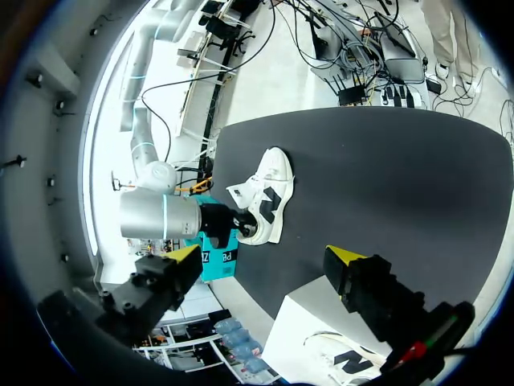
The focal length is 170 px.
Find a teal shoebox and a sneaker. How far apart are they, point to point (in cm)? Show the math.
Teal shoebox: at (220, 260), depth ≈ 64.4 cm
Sneaker: at (265, 195), depth ≈ 44.5 cm
Difference in the image plane ≈ 34.1 cm
Depth difference = 64.4 - 44.5 = 19.9 cm
Total distance = √(difference in the image plane² + depth difference²) = √(34.1² + 19.9²) = 39.5 cm
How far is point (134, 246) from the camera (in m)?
2.697
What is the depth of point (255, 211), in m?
0.446
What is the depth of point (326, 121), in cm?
38.0
